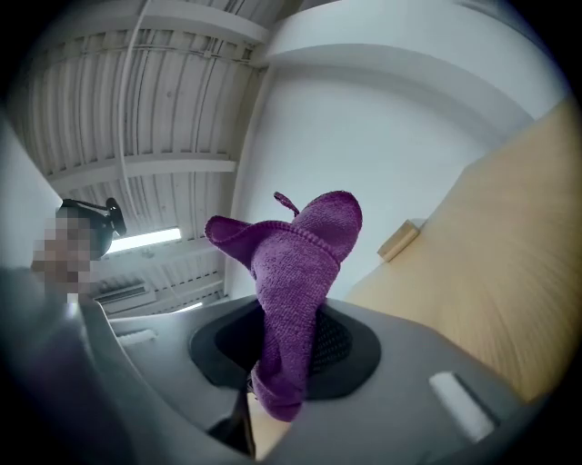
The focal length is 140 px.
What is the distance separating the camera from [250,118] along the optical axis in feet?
4.067

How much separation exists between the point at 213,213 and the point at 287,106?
204.4cm

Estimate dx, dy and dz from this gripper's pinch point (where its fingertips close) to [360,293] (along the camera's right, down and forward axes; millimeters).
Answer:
(373, 284, 532)

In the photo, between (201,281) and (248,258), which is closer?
(248,258)

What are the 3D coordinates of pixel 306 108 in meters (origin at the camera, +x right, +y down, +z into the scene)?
(0.132, -0.968, 0.890)

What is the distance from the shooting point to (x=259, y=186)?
5.104ft

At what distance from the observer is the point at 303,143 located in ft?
3.296

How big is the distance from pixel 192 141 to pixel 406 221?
2.193 m

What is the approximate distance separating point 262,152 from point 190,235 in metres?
2.046

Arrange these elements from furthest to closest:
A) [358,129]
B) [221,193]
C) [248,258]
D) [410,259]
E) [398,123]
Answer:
[221,193] → [358,129] → [398,123] → [410,259] → [248,258]

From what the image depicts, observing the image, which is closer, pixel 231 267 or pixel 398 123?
pixel 398 123

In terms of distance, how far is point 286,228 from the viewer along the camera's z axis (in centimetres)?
9.5

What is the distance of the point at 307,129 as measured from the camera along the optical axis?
0.941 meters

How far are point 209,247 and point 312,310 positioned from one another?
9.521 feet

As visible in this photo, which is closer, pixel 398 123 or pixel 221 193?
pixel 398 123

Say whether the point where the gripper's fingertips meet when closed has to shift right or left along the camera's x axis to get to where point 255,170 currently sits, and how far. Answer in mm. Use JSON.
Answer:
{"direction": "left", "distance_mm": 402}

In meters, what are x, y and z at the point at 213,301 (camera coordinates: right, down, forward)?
(-2.750, 2.560, 4.233)

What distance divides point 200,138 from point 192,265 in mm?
2759

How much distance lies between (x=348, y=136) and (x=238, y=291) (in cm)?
357.3

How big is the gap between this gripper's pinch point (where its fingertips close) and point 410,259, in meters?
0.559

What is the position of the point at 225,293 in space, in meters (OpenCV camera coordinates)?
(-2.164, 2.137, 4.091)

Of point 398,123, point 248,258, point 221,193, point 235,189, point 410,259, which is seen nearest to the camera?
point 248,258

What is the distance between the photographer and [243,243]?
10.1cm

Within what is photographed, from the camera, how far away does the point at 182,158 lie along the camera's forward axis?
48.61 inches

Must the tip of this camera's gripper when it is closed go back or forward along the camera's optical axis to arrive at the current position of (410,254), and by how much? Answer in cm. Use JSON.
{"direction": "forward", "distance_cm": 33.9}

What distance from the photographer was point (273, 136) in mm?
1224

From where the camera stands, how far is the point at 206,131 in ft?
4.338
